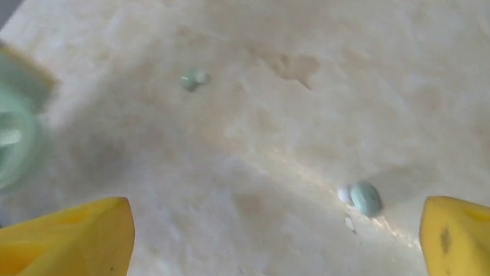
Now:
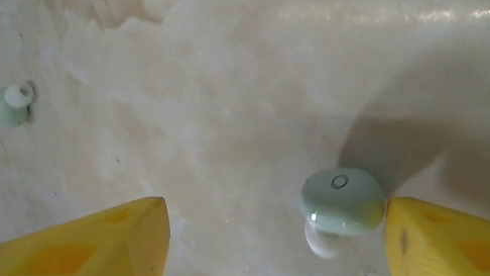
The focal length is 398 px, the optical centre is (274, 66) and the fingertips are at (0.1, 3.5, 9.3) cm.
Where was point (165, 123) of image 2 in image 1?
[284, 127]
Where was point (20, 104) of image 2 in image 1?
[200, 81]
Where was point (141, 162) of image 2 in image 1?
[256, 138]
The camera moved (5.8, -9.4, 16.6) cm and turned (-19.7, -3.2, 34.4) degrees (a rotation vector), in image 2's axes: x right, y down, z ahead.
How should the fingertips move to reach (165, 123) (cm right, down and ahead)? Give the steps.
Same point in image 1: (284, 127)
Lens distortion: small
Without the rotation = (284, 127) rotated by (19.7, 3.2, -34.4) degrees = (298, -26)
Disparity in y = -26 − 123 = -149 px
Pixels from centre = -26 − 66 = -92 px
Depth = (focal length × move down − pixels from centre × move ahead) ÷ disparity = (398 × (-9.4) − (-92) × 16.6) ÷ (-149) = (-3741.2 − (-1527.2)) ÷ (-149) = -2214 ÷ (-149) = 14.9 cm
Right of the camera = (x − centre x) × depth ÷ focal length = (165 − 274) × 14.9 ÷ 398 = -4.1 cm
Down from the camera = (y − centre y) × depth ÷ focal length = (123 − 66) × 14.9 ÷ 398 = 2.1 cm
From the fingertips = (right, down, depth) − fingertips = (-4.1, 2.1, 14.9) − (0.1, 3.5, 9.3) = (-4.2, -1.4, 5.6) cm
Between the fingers? no
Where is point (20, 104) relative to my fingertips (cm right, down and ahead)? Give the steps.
Same point in image 1: (200, 81)
Lens distortion: small
Without the rotation = (200, 81) rotated by (19.7, 3.2, -34.4) degrees = (201, -16)
Disparity in x = 201 − 20 = 181 px
Pixels from centre = 201 − 274 = -73 px
Depth = (focal length × move right − pixels from centre × move ahead) ÷ disparity = (398 × 5.8 − (-73) × 16.6) ÷ 181 = (2308.4 − (-1211.8)) ÷ 181 = 3520.2 ÷ 181 = 19.4 cm
Right of the camera = (x − centre x) × depth ÷ focal length = (20 − 274) × 19.4 ÷ 398 = -12.4 cm
Down from the camera = (y − centre y) × depth ÷ focal length = (104 − 66) × 19.4 ÷ 398 = 1.9 cm
From the fingertips = (right, down, depth) − fingertips = (-12.4, 1.9, 19.4) − (0.1, 3.5, 9.3) = (-12.5, -1.6, 10.1) cm
Between the fingers? no
